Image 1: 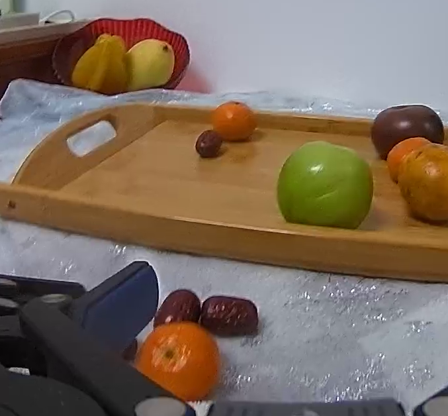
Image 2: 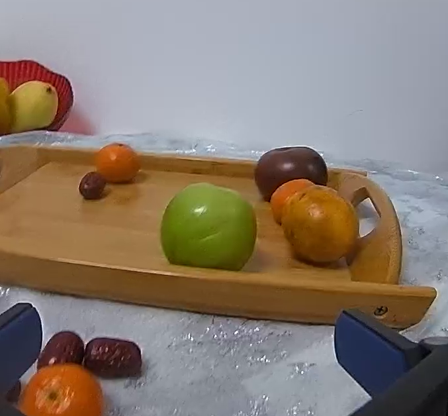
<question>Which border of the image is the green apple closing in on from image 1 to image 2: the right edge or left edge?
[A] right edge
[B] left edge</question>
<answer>[B]</answer>
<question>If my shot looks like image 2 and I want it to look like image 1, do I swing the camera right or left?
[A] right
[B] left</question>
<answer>[B]</answer>
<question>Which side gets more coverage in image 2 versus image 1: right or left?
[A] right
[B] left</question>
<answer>[A]</answer>
